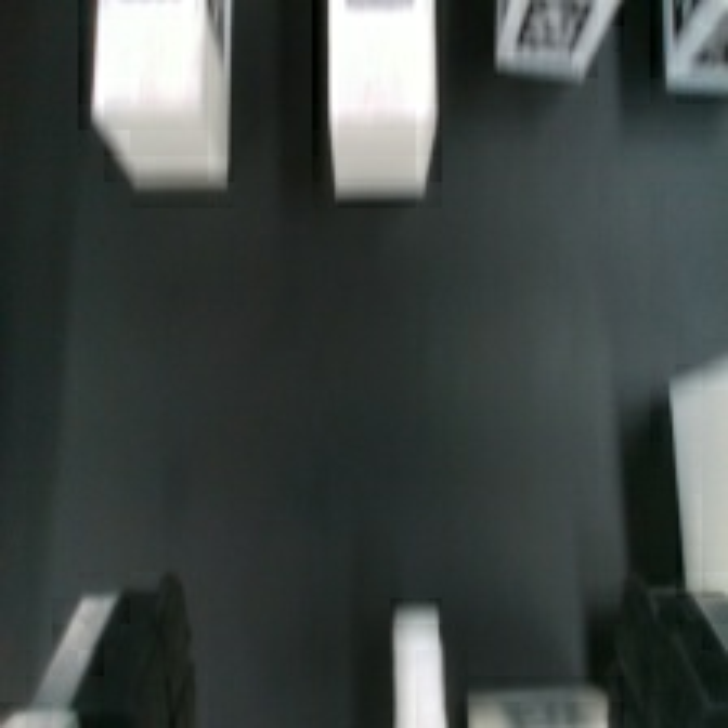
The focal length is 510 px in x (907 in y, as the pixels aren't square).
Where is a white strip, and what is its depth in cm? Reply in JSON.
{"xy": [417, 667], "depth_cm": 13.9}
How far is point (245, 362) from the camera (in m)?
0.166
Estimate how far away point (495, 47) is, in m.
0.176
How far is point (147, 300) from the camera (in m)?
0.167
